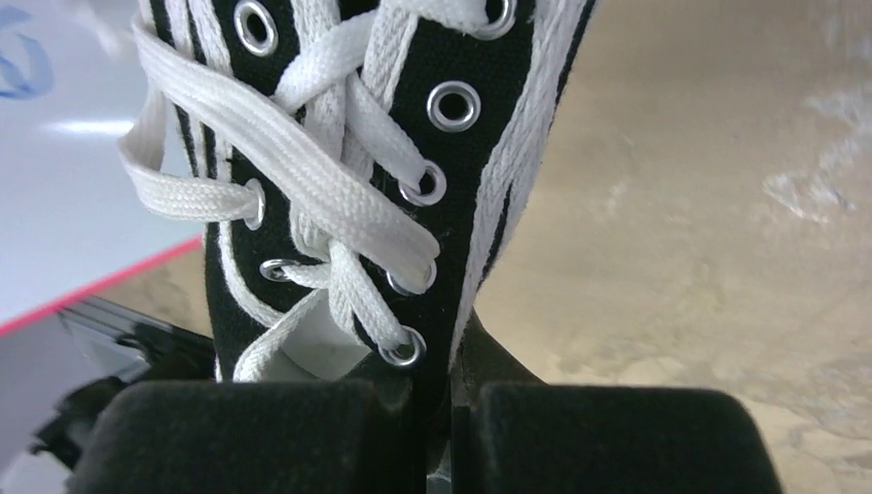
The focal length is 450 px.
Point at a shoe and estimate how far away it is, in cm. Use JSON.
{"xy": [364, 108], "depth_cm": 6.8}
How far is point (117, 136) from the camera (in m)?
0.272
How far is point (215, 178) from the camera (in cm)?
8.3
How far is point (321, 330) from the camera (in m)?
0.094
